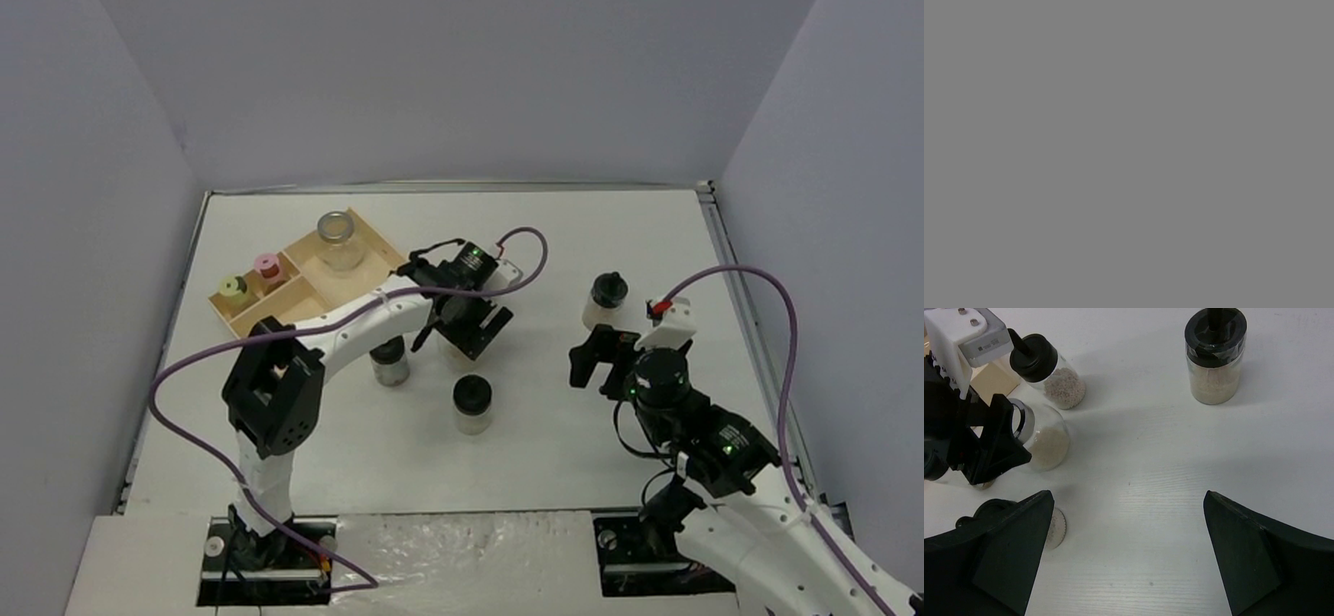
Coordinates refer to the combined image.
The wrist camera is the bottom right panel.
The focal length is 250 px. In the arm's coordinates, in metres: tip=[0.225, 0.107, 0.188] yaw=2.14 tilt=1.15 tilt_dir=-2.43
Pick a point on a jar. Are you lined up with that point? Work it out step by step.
Jar: at (1047, 444)
Going straight down, the gripper lands at: (1173, 515)
Error right in the picture ≈ -0.162 m
Error up in the picture ≈ 0.096 m
Picture right, in the arm's axes = (cos(yaw), sin(yaw)) = (cos(2.14), sin(2.14)) = (-0.539, 0.842)
Picture up, in the arm's axes = (-sin(yaw), cos(yaw)) = (-0.842, -0.539)
Move = error right × picture right + error up × picture up = -0.162 × (-0.539, 0.842) + 0.096 × (-0.842, -0.539) = (0.006, -0.188) m
Goal = tip + move = (0.225, 0.107) + (0.006, -0.188) = (0.231, -0.081) m
Distance to move = √(0.006² + (-0.188)²) = 0.188 m
Lined up (within 0.02 m)? 0.188 ≥ 0.02, so no
